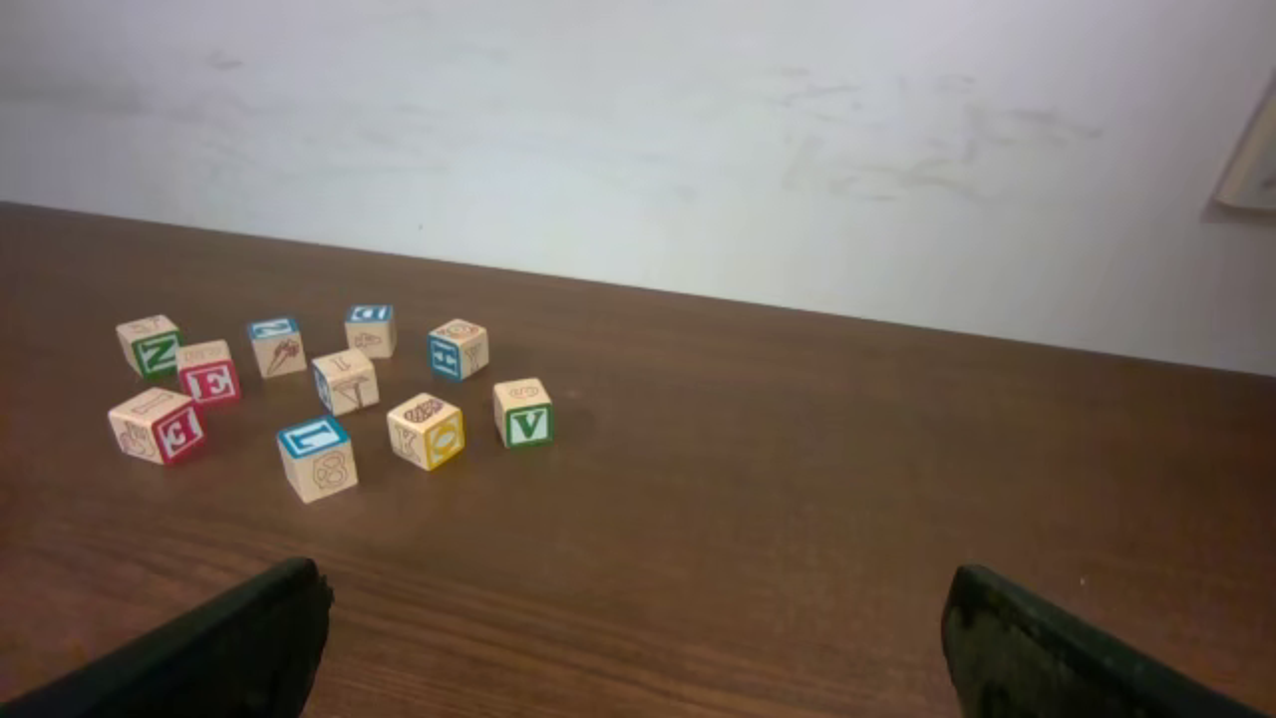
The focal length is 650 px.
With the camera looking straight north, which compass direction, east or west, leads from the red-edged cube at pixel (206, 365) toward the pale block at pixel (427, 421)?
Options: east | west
east
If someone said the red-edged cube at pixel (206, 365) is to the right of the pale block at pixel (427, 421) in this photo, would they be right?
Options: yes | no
no
